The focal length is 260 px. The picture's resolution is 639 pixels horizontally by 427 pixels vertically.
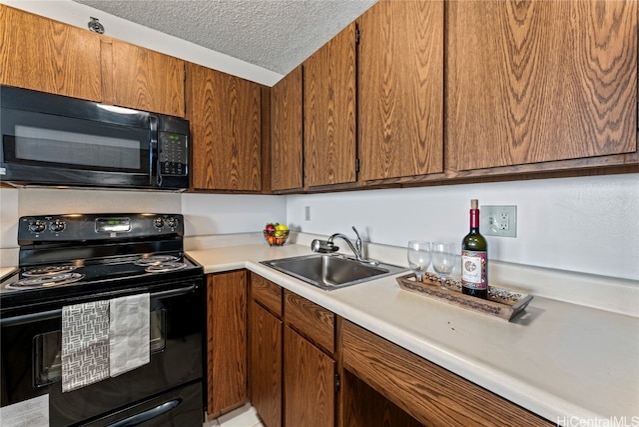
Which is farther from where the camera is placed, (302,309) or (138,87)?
(138,87)

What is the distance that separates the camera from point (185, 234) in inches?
76.7

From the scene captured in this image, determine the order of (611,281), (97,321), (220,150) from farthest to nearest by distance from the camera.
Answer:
(220,150) → (97,321) → (611,281)

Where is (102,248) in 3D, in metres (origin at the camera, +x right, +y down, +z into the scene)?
(-1.28, 0.21, 1.53)

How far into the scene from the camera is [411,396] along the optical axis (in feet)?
2.24

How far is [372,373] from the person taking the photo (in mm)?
787

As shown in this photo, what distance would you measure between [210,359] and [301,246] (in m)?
0.99

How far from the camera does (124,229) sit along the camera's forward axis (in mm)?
1617

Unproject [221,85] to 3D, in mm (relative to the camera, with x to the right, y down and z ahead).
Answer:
(-673, -875, 1771)

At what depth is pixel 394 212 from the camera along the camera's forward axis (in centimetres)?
151

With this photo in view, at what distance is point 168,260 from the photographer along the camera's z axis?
1540mm

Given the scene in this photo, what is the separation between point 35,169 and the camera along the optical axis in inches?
48.2

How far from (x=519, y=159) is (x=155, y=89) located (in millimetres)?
1852

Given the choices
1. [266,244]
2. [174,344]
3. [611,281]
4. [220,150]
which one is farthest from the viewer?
[266,244]

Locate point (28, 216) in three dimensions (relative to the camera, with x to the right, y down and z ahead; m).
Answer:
(-1.58, 0.02, 1.41)

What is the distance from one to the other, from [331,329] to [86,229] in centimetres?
155

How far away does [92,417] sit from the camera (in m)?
1.10

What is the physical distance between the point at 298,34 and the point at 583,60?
1.71 metres

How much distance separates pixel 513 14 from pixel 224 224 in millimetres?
2045

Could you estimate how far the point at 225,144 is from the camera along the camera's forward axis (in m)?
1.81

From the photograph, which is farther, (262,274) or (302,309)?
(262,274)

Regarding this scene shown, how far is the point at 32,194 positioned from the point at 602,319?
2588mm

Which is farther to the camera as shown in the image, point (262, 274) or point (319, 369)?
point (262, 274)
